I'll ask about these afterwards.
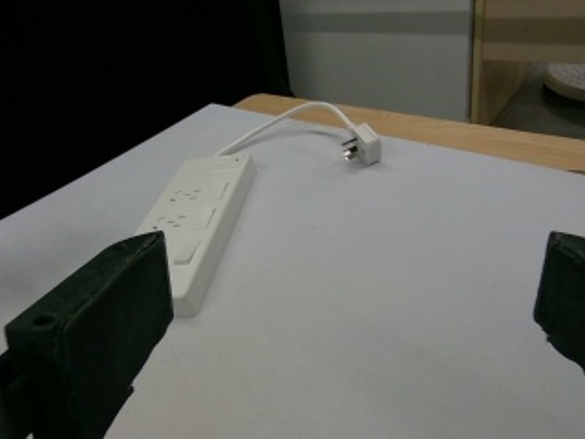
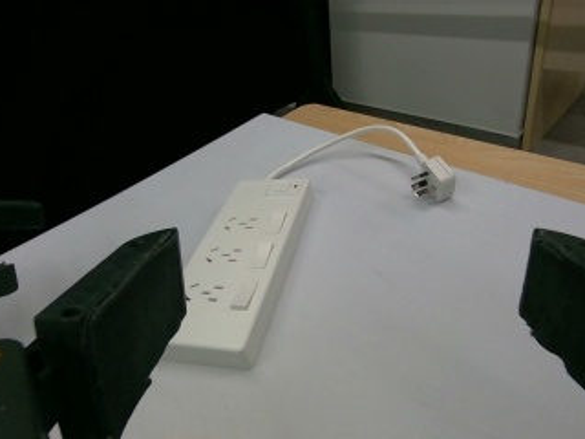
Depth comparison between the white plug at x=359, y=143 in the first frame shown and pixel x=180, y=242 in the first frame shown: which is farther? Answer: white plug at x=359, y=143 in the first frame shown
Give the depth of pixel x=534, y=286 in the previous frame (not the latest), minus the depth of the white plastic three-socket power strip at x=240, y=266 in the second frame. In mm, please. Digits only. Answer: -82
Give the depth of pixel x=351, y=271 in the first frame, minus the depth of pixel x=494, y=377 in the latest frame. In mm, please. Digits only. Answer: 71
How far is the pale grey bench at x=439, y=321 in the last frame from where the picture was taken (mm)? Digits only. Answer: 285
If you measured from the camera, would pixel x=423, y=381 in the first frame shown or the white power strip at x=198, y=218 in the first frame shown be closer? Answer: pixel x=423, y=381 in the first frame shown
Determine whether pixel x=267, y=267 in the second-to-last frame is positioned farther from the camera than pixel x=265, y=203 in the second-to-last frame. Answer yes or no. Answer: no
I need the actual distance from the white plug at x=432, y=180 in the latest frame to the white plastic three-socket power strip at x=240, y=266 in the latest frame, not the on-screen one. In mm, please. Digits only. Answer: 201
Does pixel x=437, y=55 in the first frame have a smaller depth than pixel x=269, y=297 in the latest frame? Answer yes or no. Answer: no
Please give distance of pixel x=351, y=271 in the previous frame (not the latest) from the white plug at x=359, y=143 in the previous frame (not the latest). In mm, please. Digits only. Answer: 163
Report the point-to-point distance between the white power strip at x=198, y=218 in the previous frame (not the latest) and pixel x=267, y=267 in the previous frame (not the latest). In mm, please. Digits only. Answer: 89
